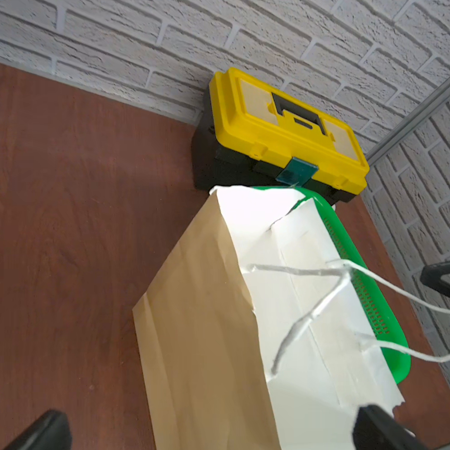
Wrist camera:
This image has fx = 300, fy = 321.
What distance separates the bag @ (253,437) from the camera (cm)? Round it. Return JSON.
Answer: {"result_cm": 21}
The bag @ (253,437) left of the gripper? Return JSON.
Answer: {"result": false}
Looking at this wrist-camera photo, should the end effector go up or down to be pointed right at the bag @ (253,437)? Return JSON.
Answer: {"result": "down"}
